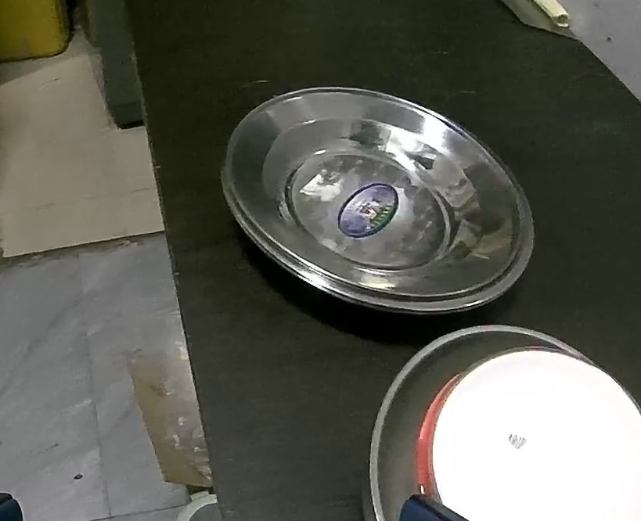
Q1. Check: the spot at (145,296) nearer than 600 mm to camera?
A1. Nope

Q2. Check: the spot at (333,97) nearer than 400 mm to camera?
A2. Yep

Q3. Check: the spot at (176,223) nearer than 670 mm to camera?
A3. Yep

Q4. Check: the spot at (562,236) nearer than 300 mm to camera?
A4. Nope

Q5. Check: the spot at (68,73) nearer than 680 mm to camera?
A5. Nope

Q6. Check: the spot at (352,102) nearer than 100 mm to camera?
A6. Nope

